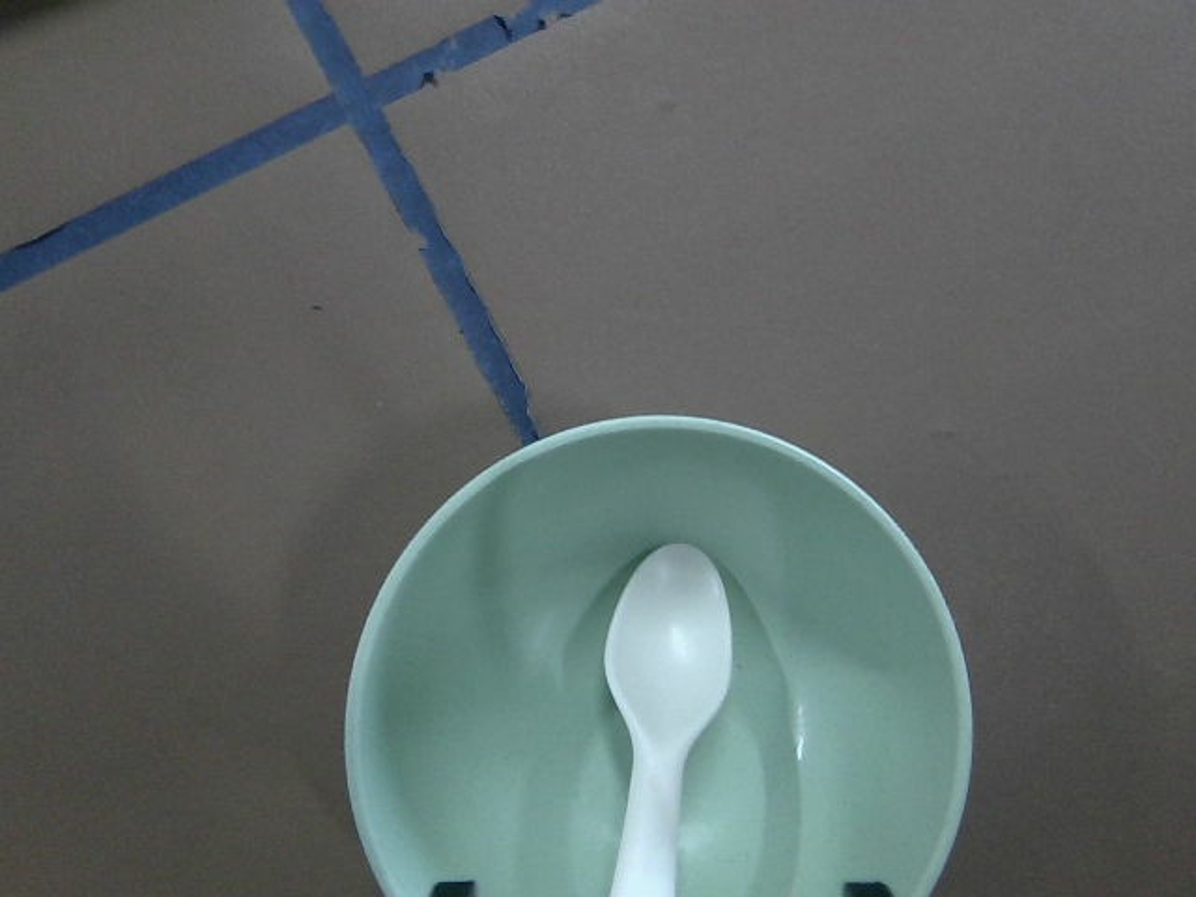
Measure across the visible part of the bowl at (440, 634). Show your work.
Actual size ≈ 13.5 cm
Edge pixels: (355, 656), (963, 656)
Size in the image = 963 - 355 = 608 px
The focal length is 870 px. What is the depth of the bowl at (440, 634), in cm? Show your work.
Distance from the camera = focal length × actual size / size in the image = 870 × 13.5 / 608 = 19.3 cm
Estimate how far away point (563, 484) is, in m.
0.21
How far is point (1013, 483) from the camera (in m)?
0.25
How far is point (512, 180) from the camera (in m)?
0.25
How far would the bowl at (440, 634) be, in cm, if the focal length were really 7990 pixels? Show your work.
Distance from the camera = focal length × actual size / size in the image = 7990 × 13.5 / 608 = 177.4 cm
